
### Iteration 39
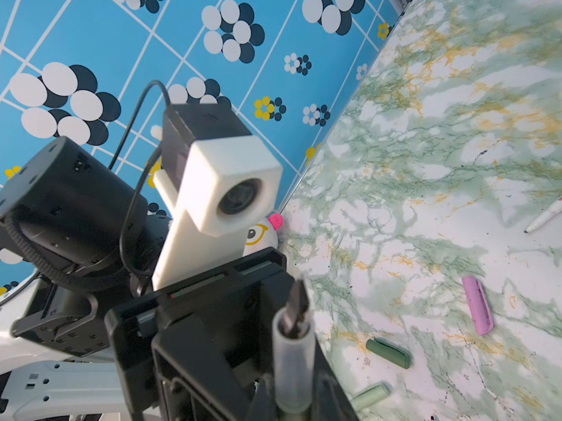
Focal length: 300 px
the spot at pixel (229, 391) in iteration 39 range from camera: 11.5 centimeters

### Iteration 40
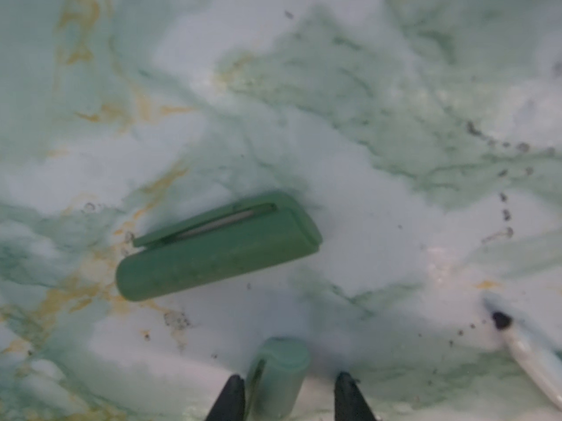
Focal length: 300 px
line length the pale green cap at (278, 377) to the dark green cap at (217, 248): 4.2 centimeters
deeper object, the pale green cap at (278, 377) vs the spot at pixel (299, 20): the pale green cap at (278, 377)
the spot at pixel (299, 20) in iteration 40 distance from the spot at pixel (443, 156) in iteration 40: 4.3 centimeters
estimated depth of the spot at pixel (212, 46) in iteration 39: 56.4 centimeters
